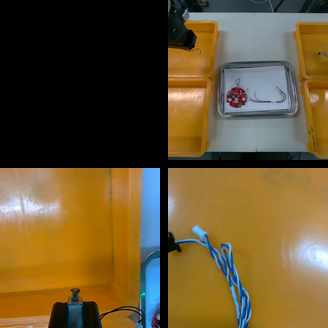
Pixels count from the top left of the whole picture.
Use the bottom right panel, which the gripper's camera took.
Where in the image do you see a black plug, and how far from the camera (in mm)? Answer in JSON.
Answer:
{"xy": [168, 244], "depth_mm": 96}

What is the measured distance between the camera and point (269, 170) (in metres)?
0.106

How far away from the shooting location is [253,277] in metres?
0.102

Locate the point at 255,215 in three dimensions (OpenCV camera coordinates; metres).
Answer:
(0.005, -0.022, 0.104)

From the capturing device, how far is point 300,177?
0.107 m

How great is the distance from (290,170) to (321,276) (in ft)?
0.249

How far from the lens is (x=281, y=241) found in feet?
0.343

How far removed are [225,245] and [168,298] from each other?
54 mm

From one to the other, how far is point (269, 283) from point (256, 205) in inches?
2.14

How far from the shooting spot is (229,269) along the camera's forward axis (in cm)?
10.1

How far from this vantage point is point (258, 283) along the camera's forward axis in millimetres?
102

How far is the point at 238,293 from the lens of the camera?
10.0 cm

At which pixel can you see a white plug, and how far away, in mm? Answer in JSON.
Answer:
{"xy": [200, 232], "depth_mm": 100}

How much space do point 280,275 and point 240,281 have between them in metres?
0.028

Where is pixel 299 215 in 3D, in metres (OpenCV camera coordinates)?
(0.035, -0.022, 0.106)

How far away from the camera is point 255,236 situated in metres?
0.104
